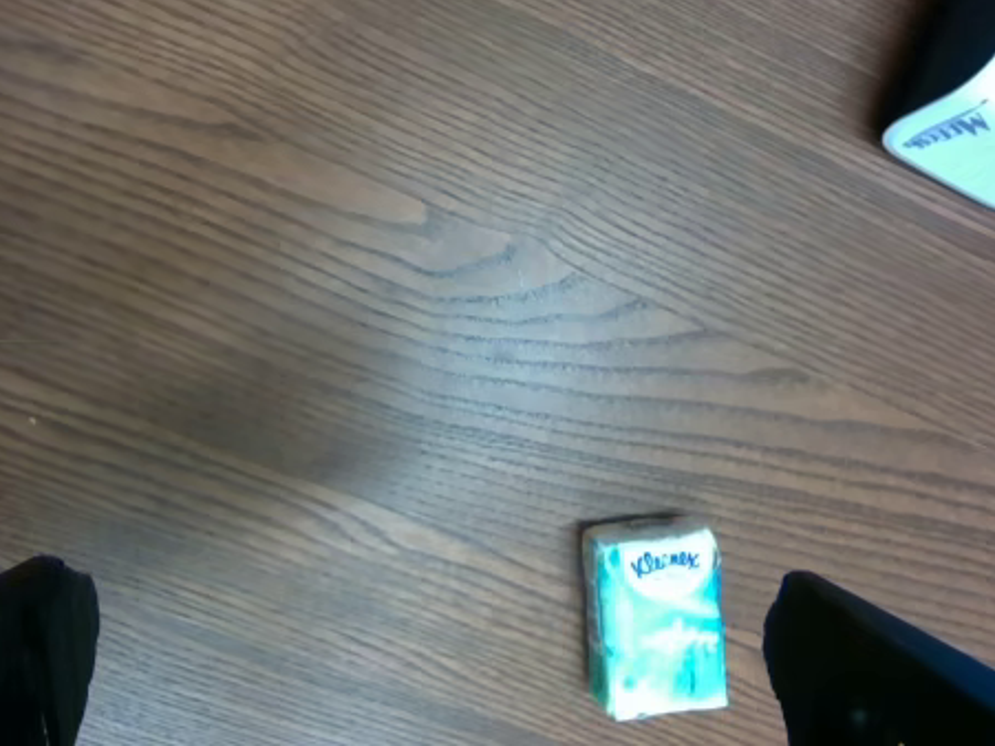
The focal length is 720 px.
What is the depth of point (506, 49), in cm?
29.3
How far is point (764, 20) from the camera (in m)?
0.307
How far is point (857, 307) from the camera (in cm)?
32.2
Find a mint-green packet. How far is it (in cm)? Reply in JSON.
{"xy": [649, 557], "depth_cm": 28.5}
